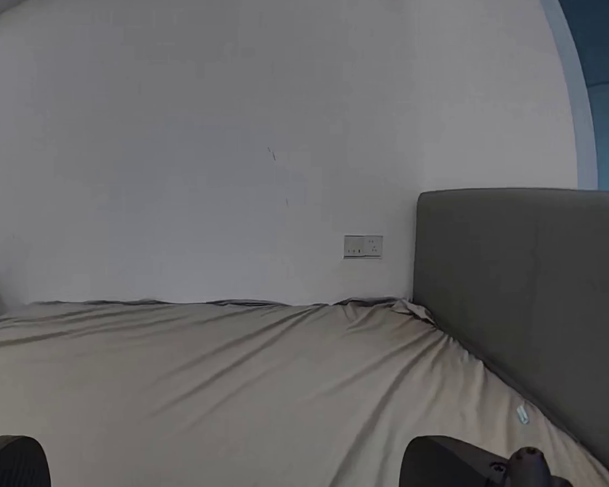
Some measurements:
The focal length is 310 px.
nearer the camera? the spot at pixel (345, 349) or the spot at pixel (212, 49)

spot at pixel (345, 349)

Tell me how much more distant the spot at pixel (266, 162) is than the spot at pixel (485, 368). (in m) Round it.

0.5

I need to know: is the spot at pixel (203, 277) over 2 m from the camera? Write 1 for yes and 0 for no.

0

Checking: how far is the spot at pixel (422, 201) from my camera right now? (in m) Round it.

1.3

Would the spot at pixel (301, 244) be more than 2 m from the camera in this shot? Write 1 for yes and 0 for no.

0

How far is the spot at pixel (212, 49) located from the spot at pixel (345, 349)? (in m) Round it.

1.3

What's the spatial distance between the spot at pixel (203, 277) and the spot at pixel (422, 201)? (in m) Round it.

1.0

